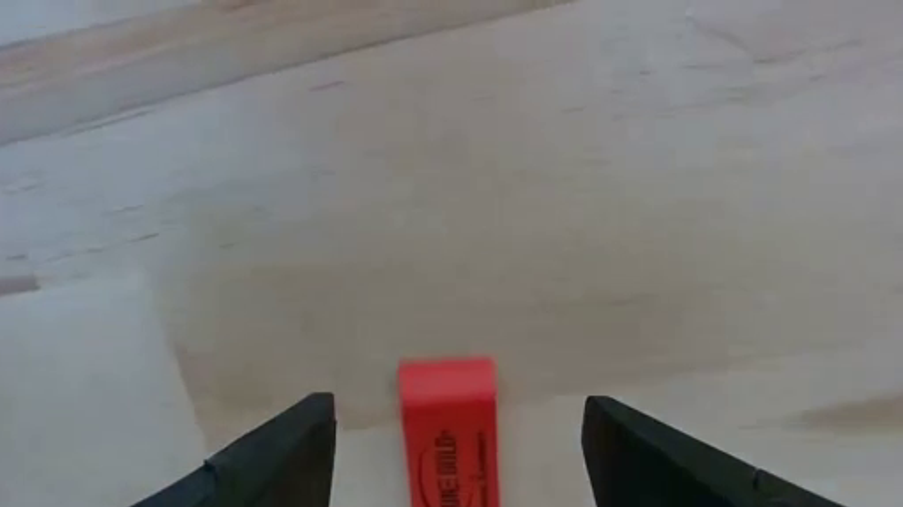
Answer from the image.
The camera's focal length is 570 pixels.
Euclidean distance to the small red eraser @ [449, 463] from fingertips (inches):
1
